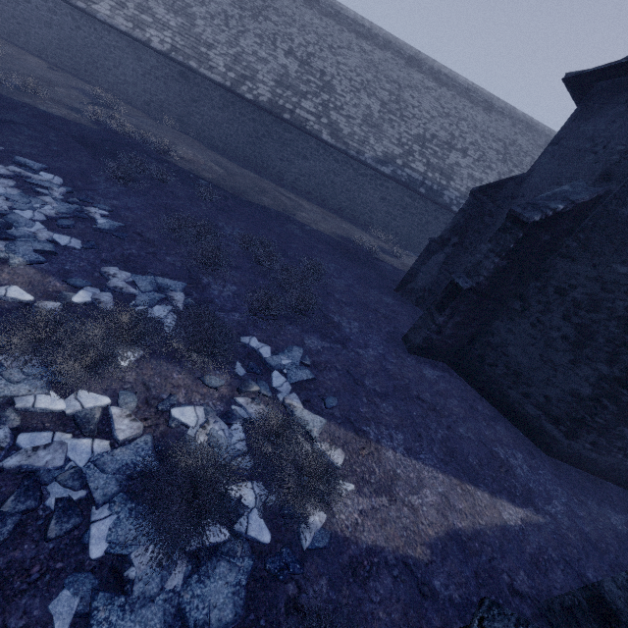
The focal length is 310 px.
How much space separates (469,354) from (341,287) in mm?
4105

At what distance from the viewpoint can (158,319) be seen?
17.7 ft

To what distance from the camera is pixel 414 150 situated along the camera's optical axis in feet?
56.1

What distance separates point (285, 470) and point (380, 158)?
1656 centimetres

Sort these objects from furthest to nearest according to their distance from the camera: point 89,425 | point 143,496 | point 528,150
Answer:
point 528,150, point 89,425, point 143,496

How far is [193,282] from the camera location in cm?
677

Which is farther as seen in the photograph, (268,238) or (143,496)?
(268,238)

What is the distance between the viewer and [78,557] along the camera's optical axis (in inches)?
111

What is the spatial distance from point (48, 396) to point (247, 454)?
8.05 ft

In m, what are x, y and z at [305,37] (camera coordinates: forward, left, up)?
(17.28, 0.46, 15.20)

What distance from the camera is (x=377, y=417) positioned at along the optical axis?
19.5 ft

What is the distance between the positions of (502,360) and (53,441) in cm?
880

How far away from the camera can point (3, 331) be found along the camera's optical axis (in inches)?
163

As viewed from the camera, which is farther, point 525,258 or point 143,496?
point 525,258

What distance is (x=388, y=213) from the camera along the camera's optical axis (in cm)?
1750

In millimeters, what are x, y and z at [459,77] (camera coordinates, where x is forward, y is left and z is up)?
(19141, -8882, 14445)

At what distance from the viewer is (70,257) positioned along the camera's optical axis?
573 centimetres

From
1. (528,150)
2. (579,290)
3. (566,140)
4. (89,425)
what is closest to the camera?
(89,425)

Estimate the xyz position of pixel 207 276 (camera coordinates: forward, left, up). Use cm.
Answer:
(717, 243, 86)

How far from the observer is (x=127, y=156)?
391 inches

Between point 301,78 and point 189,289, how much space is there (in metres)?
15.6

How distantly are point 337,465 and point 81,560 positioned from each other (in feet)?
9.97

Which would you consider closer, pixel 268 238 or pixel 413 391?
pixel 413 391
